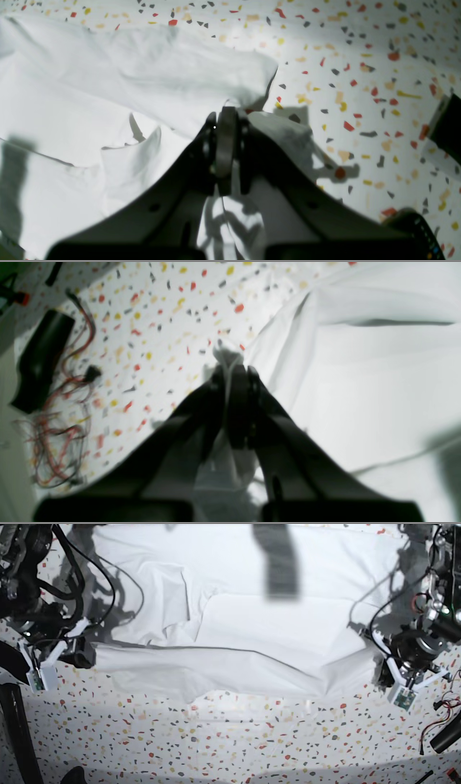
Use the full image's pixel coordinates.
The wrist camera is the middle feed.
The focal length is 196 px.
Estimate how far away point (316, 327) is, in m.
0.219
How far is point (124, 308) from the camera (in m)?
0.321
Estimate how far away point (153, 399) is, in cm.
28.8
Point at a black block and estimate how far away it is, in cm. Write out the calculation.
Position in the image: (43, 359)
Opposite edges: (21, 410), (58, 312)
Apparent span = √((58 - 21)² + (410 - 312)²) = 105 px
True span ≈ 18.4 cm
Depth = focal length × true span / apparent span = 196 × 18.4 / 105 = 34.3 cm
